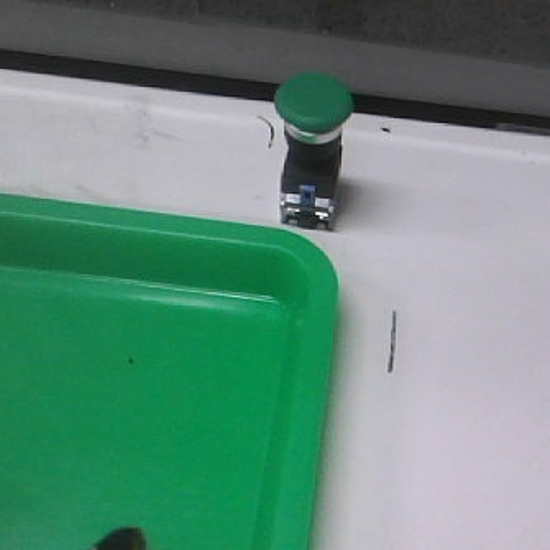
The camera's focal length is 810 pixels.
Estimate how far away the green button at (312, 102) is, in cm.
38.9
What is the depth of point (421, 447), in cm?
37.7
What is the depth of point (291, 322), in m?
0.403
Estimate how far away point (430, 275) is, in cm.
43.6
